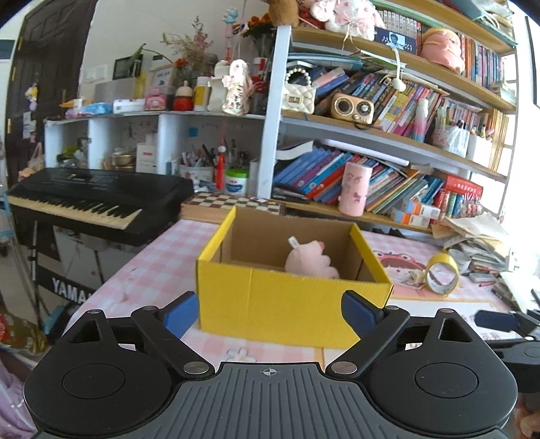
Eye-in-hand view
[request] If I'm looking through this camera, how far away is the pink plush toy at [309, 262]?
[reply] 16.3 inches
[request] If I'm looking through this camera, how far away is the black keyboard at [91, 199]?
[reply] 25.9 inches
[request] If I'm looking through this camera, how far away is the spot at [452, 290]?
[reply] 17.5 inches
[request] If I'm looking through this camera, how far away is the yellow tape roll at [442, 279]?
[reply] 21.0 inches
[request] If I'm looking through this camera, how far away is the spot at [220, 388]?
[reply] 1.9 inches
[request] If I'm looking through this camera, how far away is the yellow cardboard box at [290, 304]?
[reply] 11.3 inches
